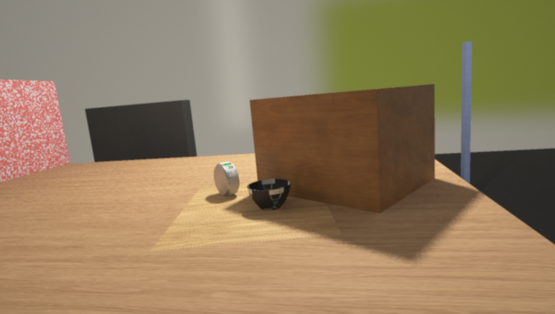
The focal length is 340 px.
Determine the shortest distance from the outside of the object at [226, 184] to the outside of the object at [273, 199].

around 0.08 m

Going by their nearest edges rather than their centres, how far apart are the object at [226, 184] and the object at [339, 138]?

around 0.06 m

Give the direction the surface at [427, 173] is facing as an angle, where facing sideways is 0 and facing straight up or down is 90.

around 0 deg

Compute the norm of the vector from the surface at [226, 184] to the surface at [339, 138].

around 0.31 m

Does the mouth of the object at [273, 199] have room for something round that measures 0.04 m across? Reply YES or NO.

YES

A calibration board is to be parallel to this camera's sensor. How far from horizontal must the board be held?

around 80 deg

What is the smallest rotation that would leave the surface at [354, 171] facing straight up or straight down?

around 90 deg

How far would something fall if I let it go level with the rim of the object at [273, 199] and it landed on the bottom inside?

around 0.05 m

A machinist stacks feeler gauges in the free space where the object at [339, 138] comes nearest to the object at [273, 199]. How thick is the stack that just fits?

around 0.03 m

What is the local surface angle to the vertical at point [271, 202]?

around 29 deg

